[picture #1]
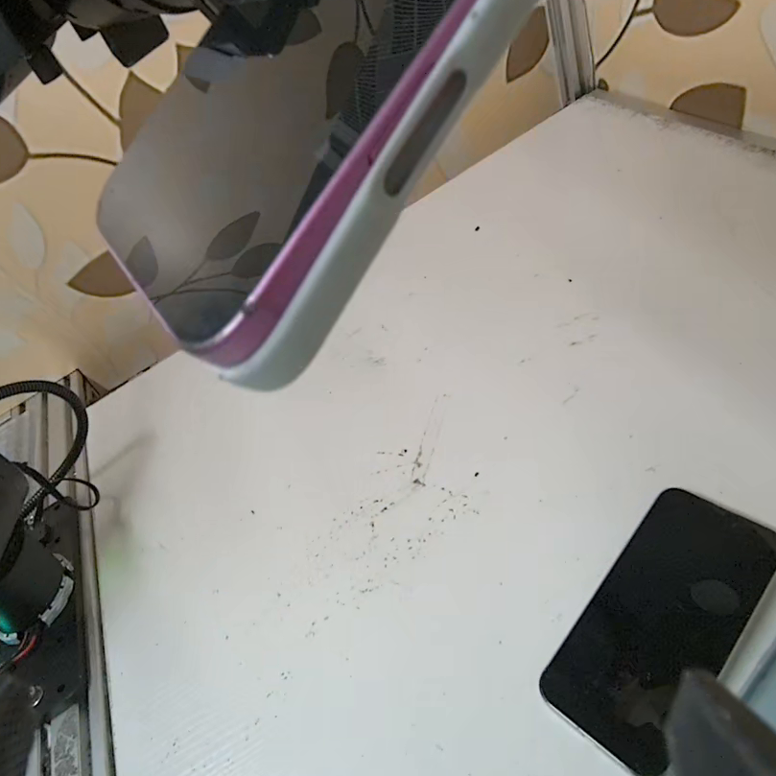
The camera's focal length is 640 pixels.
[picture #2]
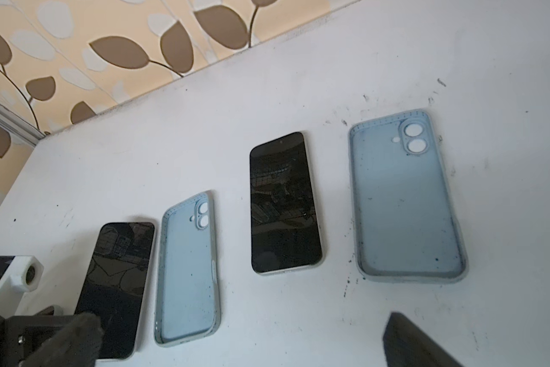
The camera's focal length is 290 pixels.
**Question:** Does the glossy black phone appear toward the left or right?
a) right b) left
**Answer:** b

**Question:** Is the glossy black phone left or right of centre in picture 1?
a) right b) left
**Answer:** a

